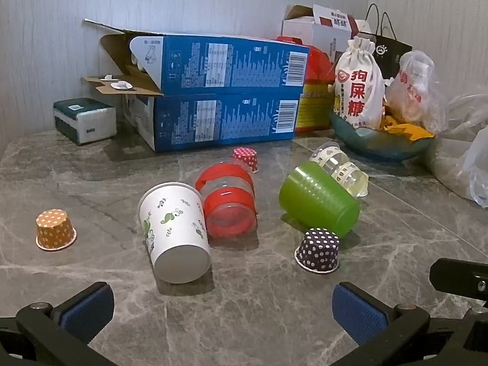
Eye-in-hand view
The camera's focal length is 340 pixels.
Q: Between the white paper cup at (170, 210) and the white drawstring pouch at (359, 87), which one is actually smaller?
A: The white paper cup
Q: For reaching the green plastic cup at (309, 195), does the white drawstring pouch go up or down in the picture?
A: Down
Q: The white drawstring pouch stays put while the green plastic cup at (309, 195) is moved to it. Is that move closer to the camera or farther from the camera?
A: Farther
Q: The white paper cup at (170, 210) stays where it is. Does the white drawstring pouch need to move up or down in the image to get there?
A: Down
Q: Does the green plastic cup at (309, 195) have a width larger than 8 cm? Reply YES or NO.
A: NO
